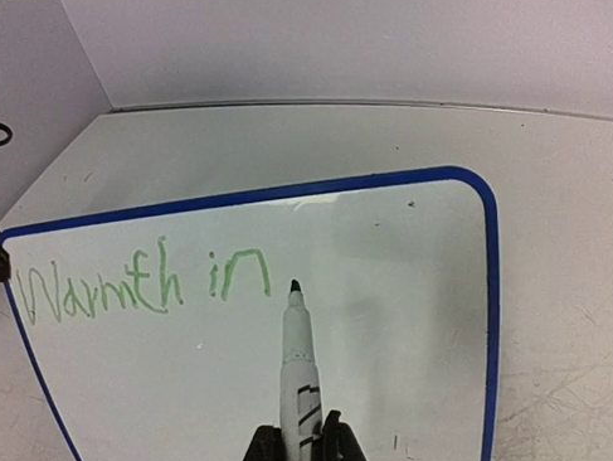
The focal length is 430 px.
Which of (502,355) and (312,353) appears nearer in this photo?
(312,353)

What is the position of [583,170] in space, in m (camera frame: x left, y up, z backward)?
(-0.314, 0.067, -0.422)

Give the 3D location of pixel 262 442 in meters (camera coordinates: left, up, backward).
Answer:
(0.009, -0.043, -0.081)

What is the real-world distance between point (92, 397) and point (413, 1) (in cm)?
55.9

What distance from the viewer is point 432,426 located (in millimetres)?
211

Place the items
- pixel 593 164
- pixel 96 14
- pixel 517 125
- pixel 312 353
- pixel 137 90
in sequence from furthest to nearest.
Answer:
pixel 137 90
pixel 96 14
pixel 517 125
pixel 593 164
pixel 312 353

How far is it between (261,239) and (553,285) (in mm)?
282

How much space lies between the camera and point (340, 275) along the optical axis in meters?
0.198

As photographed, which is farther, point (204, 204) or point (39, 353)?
point (39, 353)

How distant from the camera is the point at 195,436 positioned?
0.245 meters

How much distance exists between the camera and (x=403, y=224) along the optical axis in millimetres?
187

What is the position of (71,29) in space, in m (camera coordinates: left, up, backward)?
(0.499, 0.426, -0.762)

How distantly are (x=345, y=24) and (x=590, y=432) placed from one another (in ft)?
1.855

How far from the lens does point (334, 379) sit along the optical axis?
0.214 meters

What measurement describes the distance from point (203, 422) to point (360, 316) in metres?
0.122

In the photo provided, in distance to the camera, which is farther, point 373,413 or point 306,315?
point 373,413

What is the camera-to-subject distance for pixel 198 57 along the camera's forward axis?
27.93 inches

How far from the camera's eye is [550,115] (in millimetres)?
501

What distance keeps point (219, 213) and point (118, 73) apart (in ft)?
2.551

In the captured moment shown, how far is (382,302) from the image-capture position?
0.649 feet

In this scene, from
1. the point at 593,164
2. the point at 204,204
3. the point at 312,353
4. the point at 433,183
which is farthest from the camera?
the point at 593,164

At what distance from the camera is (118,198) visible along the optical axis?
590mm

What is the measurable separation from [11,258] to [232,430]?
0.178 m
